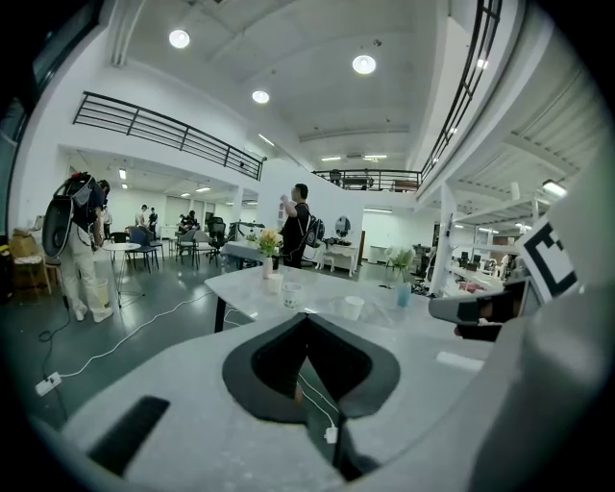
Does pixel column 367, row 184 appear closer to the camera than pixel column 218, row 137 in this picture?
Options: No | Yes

No

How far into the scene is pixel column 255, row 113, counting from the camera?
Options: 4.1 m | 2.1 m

4.1 m

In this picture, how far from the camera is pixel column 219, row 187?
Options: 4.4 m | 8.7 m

4.4 m

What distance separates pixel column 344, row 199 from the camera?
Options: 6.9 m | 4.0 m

4.0 m

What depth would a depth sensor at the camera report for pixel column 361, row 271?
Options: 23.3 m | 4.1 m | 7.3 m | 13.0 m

4.1 m

